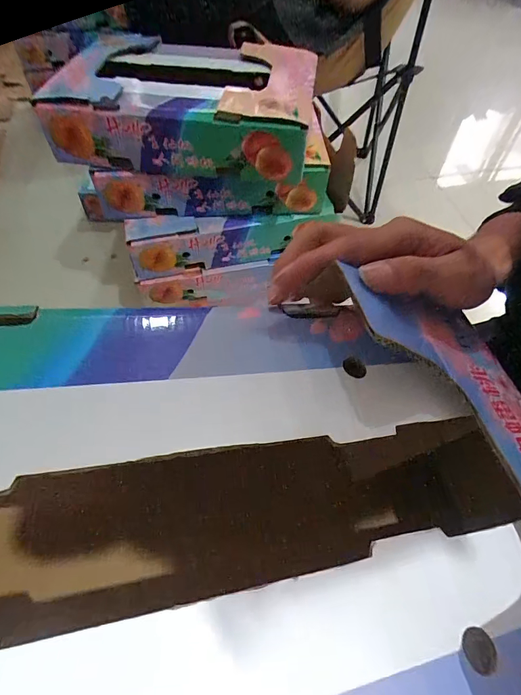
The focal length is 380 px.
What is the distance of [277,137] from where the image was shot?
542 mm

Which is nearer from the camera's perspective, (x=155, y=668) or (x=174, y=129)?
(x=155, y=668)

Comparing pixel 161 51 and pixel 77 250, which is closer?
pixel 161 51

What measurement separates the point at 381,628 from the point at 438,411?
10.9cm

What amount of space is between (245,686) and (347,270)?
188 millimetres

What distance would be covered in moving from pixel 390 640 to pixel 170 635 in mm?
82

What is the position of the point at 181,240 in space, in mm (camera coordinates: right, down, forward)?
(-143, -193, 697)

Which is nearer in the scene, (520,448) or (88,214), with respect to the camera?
(520,448)

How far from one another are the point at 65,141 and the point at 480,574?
708 mm

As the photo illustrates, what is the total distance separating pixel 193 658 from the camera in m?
0.124

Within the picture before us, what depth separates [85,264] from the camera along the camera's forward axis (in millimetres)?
1040

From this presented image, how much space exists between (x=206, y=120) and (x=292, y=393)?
1.611 feet

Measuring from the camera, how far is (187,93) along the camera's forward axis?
0.618 metres

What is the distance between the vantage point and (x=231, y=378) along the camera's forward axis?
202 millimetres

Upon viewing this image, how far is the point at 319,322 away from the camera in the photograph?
0.786 ft

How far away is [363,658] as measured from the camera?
0.139m

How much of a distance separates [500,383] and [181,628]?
216mm

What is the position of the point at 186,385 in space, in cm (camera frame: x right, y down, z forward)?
(-3.7, 1.9, 19.2)

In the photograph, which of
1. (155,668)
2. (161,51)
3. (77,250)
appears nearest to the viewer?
(155,668)

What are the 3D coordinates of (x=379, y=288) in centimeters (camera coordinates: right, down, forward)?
(6.9, -3.4, 22.5)

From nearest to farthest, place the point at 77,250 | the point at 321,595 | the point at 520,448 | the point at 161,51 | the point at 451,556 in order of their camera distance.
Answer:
the point at 321,595
the point at 451,556
the point at 520,448
the point at 161,51
the point at 77,250

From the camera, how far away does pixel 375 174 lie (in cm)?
108.8

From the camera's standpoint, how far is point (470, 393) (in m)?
0.214
